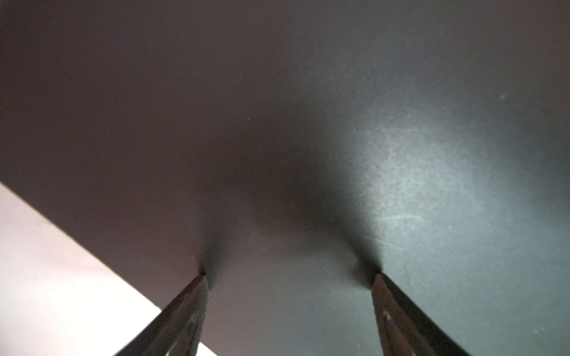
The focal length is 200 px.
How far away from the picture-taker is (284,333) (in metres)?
0.113

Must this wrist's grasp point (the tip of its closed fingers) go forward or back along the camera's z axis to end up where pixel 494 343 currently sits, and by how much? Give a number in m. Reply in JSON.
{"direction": "forward", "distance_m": 0.024}

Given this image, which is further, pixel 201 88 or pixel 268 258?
pixel 268 258

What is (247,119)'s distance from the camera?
64 millimetres

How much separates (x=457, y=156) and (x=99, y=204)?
0.133m

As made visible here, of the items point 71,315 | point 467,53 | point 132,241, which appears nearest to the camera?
point 467,53

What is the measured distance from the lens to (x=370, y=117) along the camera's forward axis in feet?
0.211

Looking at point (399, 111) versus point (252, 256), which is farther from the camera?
point (252, 256)

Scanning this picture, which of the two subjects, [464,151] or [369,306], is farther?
[369,306]

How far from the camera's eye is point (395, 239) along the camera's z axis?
0.282ft

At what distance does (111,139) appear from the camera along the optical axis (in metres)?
0.067

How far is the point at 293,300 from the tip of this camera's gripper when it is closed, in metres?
0.012

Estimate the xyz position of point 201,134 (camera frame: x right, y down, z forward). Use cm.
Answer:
(-2.8, -1.3, 6.6)

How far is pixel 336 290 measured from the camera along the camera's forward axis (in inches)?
3.90

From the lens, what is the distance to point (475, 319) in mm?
109

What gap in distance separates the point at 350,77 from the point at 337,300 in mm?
98

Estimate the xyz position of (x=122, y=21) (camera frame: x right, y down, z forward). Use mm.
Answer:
(-44, -39, 54)

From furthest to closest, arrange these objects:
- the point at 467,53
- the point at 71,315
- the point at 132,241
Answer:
the point at 71,315
the point at 132,241
the point at 467,53

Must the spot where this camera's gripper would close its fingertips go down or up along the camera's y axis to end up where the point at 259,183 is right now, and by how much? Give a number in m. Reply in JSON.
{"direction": "up", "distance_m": 0.048}

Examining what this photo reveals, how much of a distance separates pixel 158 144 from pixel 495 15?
104 millimetres

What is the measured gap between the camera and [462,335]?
115mm

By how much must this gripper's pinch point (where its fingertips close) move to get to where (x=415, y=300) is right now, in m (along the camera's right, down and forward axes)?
(0.067, 0.009, 0.008)

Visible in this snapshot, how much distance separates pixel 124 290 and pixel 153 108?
0.293 feet

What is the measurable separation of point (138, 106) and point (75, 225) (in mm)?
59

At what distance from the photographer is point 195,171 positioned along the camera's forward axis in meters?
0.072

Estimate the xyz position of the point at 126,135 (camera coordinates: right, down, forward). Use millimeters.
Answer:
(-53, -12, 66)

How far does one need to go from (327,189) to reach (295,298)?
0.199 feet
